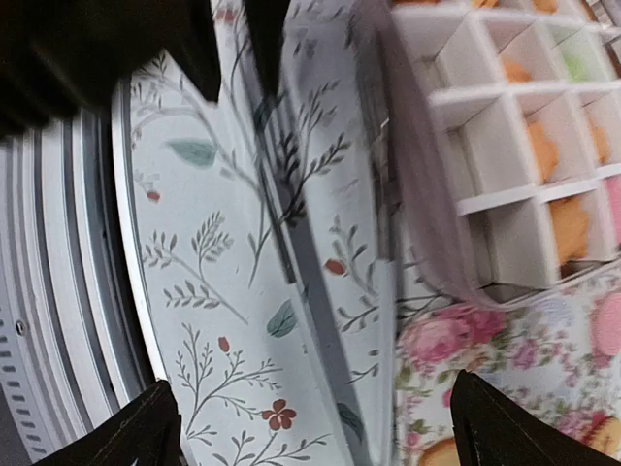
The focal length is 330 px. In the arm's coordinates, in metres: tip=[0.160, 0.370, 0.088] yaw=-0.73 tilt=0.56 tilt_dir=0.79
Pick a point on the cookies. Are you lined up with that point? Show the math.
Cookies: pixel (571, 231)
Spot straight below the gripper: (312, 350)
Error right in the picture ≈ 0.124 m
Error up in the picture ≈ 0.052 m
Picture right, in the arm's axes = (cos(yaw), sin(yaw)) = (cos(-0.73), sin(-0.73)) = (0.745, -0.667)
Picture up, in the arm's axes = (-sin(yaw), cos(yaw)) = (0.667, 0.745)
Move = error right · picture right + error up · picture up = 0.124 · (0.745, -0.667) + 0.052 · (0.667, 0.745) = (0.127, -0.044) m
Target = tip + move = (0.160, 0.370) + (0.127, -0.044) = (0.287, 0.326) m
Distance to move = √(0.127² + (-0.044)²) = 0.134 m
Lined up (within 0.02 m)? 0.134 ≥ 0.02, so no
